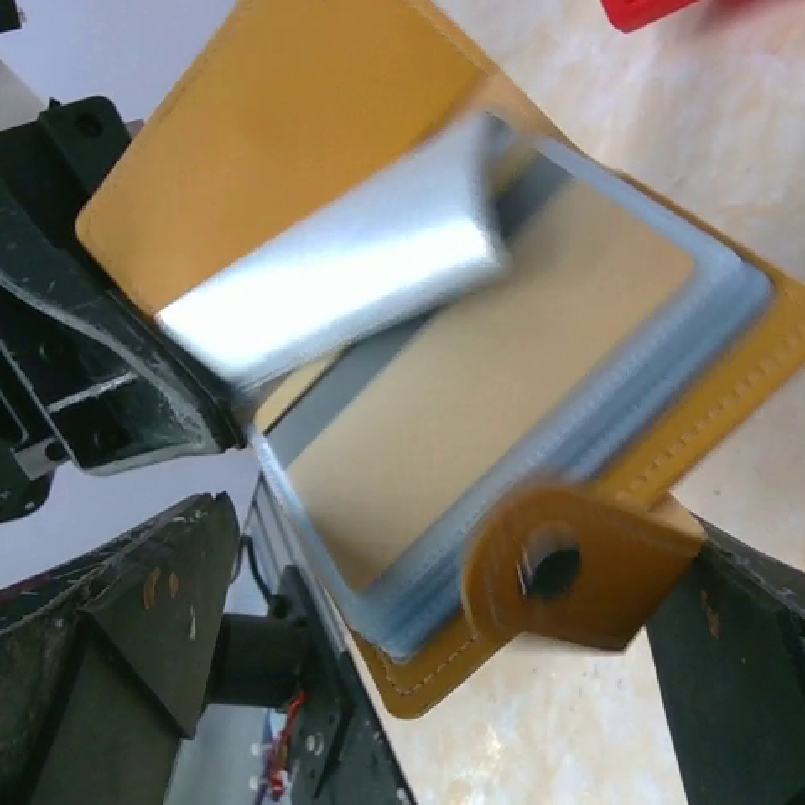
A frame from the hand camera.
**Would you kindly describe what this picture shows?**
A wallet-like card holder lies open among dark gripper parts, with its clear plastic sleeves showing and a pale, marbled surface beneath.

**Please estimate the fingertips' distance from the cover near [306, 101]. Give it in centimeters.**
9.7 centimetres

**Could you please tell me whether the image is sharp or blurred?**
The image is partly blurred, with visible motion blur around the middle.

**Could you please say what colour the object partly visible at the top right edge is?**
It is bright red.

**How far into the scene is the point near [492, 403], counting from the camera, in centimeters?**
13.2 centimetres

